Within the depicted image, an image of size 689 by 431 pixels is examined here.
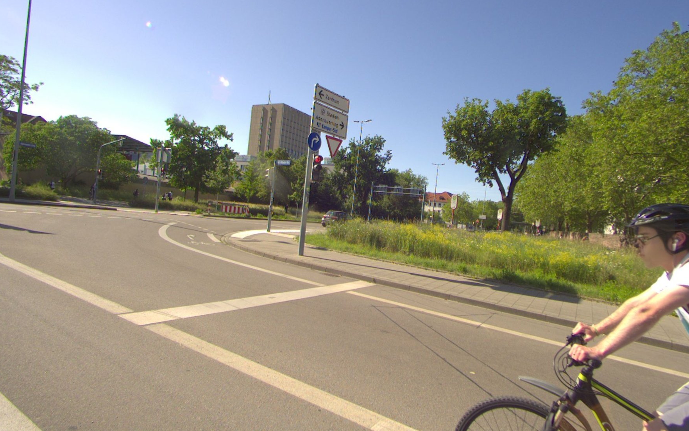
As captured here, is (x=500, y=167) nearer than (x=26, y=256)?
No

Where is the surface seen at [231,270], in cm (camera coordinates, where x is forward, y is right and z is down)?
(914, -264, 125)

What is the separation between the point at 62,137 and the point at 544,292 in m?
44.3

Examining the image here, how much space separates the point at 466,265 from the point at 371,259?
3.15 m

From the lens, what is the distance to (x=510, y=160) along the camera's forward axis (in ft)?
87.0

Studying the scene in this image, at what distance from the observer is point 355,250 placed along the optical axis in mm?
14008

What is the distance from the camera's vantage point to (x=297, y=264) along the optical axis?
444 inches

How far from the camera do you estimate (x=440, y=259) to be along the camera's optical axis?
13.6 meters

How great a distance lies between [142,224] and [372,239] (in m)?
9.89

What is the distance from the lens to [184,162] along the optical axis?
50985mm

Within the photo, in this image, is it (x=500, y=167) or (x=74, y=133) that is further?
(x=74, y=133)

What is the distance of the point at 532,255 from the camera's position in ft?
39.9

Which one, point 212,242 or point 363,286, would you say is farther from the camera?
point 212,242

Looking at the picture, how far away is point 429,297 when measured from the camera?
344 inches

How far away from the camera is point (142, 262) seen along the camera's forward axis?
28.7 feet

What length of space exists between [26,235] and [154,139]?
154ft

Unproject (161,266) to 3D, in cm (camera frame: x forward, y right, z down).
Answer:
(838, -393, 106)

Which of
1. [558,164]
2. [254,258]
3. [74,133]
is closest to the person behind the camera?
[254,258]

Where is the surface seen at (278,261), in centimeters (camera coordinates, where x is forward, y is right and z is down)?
(1171, -199, 134)

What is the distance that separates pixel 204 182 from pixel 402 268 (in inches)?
1777

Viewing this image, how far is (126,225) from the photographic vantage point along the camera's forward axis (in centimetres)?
1580

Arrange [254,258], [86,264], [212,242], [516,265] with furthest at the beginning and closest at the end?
[212,242] > [516,265] > [254,258] > [86,264]

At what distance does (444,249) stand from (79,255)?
10.7 metres
